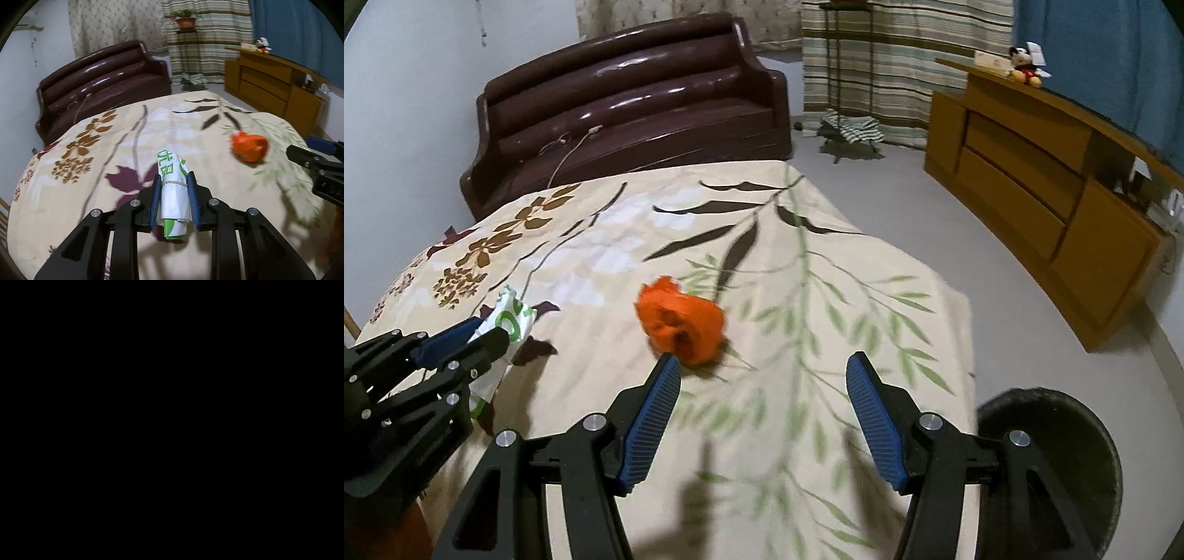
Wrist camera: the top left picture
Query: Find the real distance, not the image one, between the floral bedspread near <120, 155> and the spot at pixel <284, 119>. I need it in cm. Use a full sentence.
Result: From the floral bedspread near <120, 155> to the spot at pixel <284, 119> it is 144.2 cm.
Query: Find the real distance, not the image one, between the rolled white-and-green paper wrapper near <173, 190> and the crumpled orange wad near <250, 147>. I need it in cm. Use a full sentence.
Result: From the rolled white-and-green paper wrapper near <173, 190> to the crumpled orange wad near <250, 147> it is 12.1 cm.
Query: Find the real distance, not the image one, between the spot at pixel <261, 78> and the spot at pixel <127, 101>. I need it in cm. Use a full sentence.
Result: From the spot at pixel <261, 78> to the spot at pixel <127, 101> it is 156.2 cm.
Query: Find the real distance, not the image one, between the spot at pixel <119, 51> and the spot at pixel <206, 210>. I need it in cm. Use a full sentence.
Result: From the spot at pixel <119, 51> to the spot at pixel <206, 210> it is 226.8 cm.
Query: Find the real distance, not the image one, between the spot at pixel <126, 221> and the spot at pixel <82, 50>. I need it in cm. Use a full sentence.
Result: From the spot at pixel <126, 221> to the spot at pixel <82, 50> it is 252.5 cm.
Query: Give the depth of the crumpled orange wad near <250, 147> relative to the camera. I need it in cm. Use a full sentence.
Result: Along the camera's viewing axis, the crumpled orange wad near <250, 147> is 15.7 cm out.
